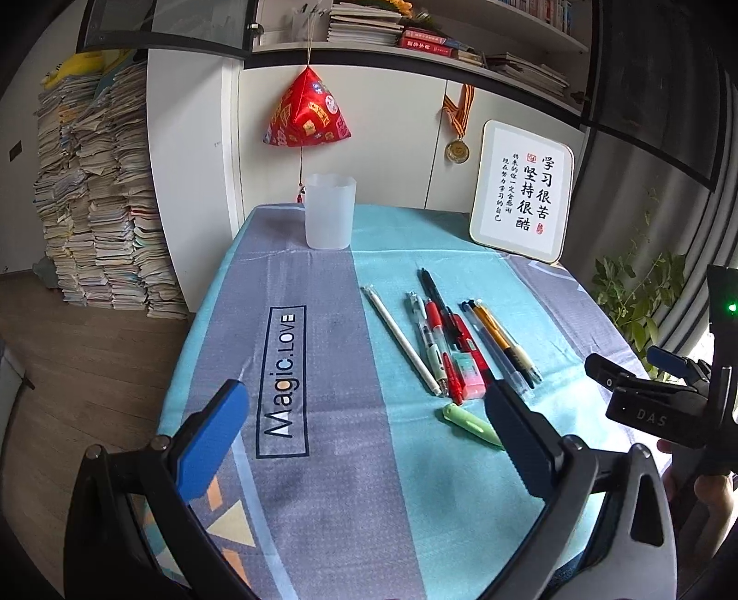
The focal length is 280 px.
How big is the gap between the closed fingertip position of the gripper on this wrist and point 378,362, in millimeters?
124

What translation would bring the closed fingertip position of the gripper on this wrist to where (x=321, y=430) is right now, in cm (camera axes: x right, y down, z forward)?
(-3.6, 6.1, 6.2)

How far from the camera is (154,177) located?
543mm

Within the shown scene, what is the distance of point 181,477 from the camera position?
0.053 metres

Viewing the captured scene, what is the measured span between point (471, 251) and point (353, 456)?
356 mm

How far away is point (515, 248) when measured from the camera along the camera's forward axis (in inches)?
17.79

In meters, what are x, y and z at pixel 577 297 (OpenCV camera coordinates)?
(0.342, -0.006, 0.378)

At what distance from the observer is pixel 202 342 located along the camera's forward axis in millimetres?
239

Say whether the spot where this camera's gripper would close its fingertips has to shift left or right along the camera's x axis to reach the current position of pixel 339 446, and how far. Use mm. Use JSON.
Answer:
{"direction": "left", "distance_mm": 22}

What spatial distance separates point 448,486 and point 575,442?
139mm

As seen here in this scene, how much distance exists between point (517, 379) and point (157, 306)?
1202 mm

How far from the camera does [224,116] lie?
1.661 ft

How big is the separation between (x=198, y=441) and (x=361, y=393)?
0.551ft

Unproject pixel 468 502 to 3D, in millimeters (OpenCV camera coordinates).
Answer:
(70, 144, 157)

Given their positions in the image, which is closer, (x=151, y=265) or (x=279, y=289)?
(x=279, y=289)

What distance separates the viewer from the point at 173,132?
0.481 meters

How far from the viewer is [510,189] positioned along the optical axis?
42.9 centimetres

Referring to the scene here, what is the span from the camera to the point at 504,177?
1.396 ft

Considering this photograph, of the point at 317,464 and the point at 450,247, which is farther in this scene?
the point at 450,247

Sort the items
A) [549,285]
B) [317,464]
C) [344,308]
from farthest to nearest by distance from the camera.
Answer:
1. [549,285]
2. [344,308]
3. [317,464]

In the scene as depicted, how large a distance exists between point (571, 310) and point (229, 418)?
1.448 feet

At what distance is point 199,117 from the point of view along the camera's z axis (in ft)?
1.560

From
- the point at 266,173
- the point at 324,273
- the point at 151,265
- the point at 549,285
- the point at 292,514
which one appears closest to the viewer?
the point at 292,514

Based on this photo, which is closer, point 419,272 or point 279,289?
point 279,289

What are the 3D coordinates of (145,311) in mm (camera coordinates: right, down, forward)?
(-948, 44, 917)

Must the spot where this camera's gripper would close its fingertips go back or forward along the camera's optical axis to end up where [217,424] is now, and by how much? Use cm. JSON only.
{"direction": "back", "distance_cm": 5.2}

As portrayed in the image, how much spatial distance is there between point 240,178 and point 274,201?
0.388 ft
